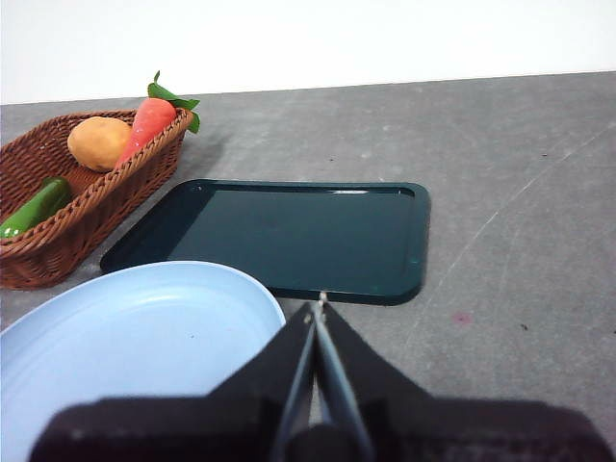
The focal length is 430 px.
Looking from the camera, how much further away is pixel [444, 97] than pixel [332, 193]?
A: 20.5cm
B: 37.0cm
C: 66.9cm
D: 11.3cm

A: 20.5cm

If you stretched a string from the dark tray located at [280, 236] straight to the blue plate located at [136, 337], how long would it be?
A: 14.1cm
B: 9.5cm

A: 14.1cm

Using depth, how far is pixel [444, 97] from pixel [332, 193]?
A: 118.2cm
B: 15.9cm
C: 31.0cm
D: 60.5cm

C: 31.0cm

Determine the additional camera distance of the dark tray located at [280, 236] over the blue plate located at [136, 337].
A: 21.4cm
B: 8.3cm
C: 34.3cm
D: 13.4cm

B: 8.3cm

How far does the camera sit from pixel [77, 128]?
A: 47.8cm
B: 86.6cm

A: 47.8cm

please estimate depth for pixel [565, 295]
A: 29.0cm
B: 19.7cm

A: 29.0cm

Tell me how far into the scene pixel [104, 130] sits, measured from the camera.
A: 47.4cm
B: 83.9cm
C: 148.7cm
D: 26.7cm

A: 47.4cm

